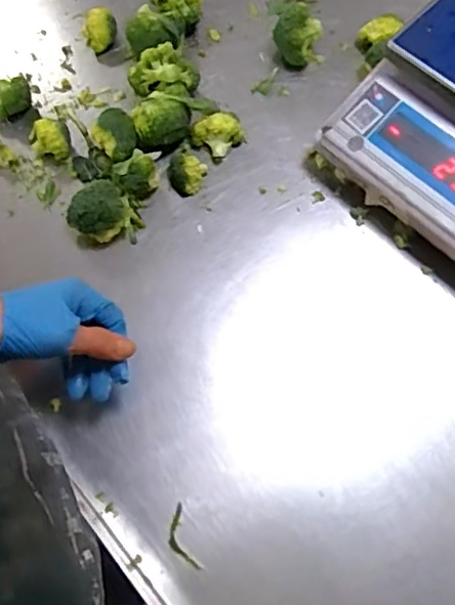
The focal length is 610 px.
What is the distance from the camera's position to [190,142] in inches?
24.59

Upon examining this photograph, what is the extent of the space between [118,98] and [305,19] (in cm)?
21.9

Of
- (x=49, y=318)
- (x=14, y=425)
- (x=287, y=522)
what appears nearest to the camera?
(x=14, y=425)

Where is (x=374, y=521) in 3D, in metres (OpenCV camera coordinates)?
(0.119, 0.176, 0.540)

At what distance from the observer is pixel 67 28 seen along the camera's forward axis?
2.186 ft

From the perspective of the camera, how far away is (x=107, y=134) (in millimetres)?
591

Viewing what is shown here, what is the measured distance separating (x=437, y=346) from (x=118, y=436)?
0.301 metres

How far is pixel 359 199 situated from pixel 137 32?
289mm

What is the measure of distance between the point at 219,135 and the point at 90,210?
0.156 m

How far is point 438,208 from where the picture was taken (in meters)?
0.567

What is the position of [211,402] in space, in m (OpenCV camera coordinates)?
(-0.015, 0.088, 0.566)

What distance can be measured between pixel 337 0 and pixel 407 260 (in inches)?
13.10

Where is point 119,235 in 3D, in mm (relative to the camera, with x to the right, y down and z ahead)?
(-107, -66, 596)

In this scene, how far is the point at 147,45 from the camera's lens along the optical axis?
2.044ft

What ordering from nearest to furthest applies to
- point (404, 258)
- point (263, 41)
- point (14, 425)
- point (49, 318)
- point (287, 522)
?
point (14, 425), point (49, 318), point (287, 522), point (404, 258), point (263, 41)

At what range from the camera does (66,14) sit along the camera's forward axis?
0.675 meters

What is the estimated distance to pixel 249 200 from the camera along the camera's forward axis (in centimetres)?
62.2

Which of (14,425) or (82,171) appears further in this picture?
(82,171)

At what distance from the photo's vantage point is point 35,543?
11.62 inches

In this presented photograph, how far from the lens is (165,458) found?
21.81 inches

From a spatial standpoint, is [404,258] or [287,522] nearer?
[287,522]

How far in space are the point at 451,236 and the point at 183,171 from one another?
256 millimetres

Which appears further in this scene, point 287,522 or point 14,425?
point 287,522
